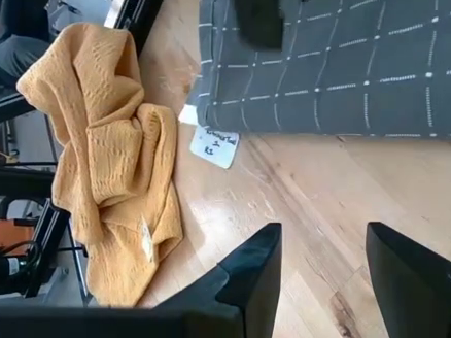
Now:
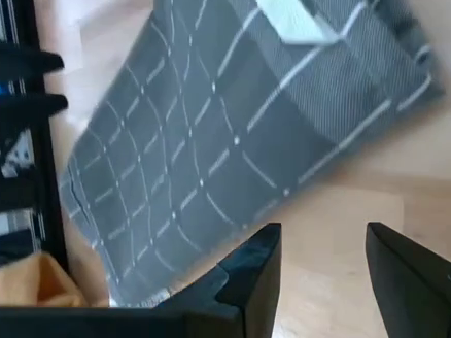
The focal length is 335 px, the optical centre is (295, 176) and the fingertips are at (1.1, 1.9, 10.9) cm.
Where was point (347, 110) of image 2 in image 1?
out of view
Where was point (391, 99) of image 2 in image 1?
out of view
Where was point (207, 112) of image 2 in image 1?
[409, 33]
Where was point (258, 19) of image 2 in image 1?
out of view
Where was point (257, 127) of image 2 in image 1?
out of view
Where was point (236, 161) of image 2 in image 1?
[416, 89]
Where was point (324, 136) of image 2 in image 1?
out of view
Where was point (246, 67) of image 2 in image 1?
out of view
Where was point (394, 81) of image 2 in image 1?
out of view
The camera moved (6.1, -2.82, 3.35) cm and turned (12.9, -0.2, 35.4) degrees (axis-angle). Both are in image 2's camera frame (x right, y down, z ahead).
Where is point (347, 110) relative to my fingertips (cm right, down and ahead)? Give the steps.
Same point in image 1: out of view, so can't triangulate
Estimated depth ≈ 11.1 cm
Right of the camera = (x − centre x) × depth ÷ focal length = (347 − 295) × 11.1 ÷ 335 = 1.7 cm
Down from the camera = (y − centre y) × depth ÷ focal length = (110 − 176) × 11.1 ÷ 335 = -2.2 cm
Offset = (right, down, depth) − fingertips = (1.7, -2.2, 11.1) − (1.1, 1.9, 10.9) = (0.6, -4.1, 0.2) cm
Between the fingers? no
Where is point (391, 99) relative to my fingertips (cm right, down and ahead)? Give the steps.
Same point in image 1: out of view, so can't triangulate
Estimated depth ≈ 10.3 cm
Right of the camera = (x − centre x) × depth ÷ focal length = (391 − 295) × 10.3 ÷ 335 = 3.0 cm
Down from the camera = (y − centre y) × depth ÷ focal length = (99 − 176) × 10.3 ÷ 335 = -2.4 cm
Offset = (right, down, depth) − fingertips = (3.0, -2.4, 10.3) − (1.1, 1.9, 10.9) = (1.9, -4.3, -0.6) cm
Between the fingers? no
